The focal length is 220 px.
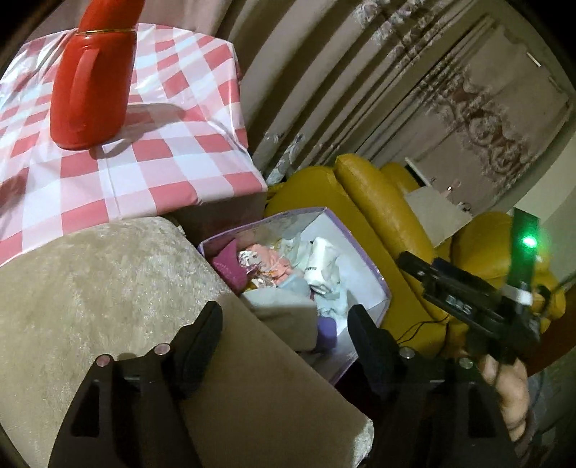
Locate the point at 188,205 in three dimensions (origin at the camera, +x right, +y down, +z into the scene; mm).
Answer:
(-117, -53, 253)

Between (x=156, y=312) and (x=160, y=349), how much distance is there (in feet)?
0.148

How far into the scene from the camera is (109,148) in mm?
217

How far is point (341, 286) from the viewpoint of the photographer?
1.551ft

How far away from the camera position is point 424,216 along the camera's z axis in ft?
2.743

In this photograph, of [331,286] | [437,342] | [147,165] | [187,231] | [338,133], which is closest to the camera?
[147,165]

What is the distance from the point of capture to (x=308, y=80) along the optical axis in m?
0.700

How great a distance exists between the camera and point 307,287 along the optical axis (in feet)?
1.182

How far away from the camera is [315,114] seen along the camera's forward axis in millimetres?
910

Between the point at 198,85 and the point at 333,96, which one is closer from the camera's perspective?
the point at 198,85

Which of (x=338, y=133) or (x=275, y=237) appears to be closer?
(x=275, y=237)

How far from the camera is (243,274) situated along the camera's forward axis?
0.289m

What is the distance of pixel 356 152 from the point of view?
1620 mm

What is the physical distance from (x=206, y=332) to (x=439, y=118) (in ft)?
6.168

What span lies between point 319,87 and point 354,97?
270mm

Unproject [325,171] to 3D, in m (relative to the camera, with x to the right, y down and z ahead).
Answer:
(0.137, -0.250, 0.684)

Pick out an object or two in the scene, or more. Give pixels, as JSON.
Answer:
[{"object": "beige cushion", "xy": [90, 288]}, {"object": "green light", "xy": [527, 241]}]

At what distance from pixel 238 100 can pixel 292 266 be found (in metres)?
0.336
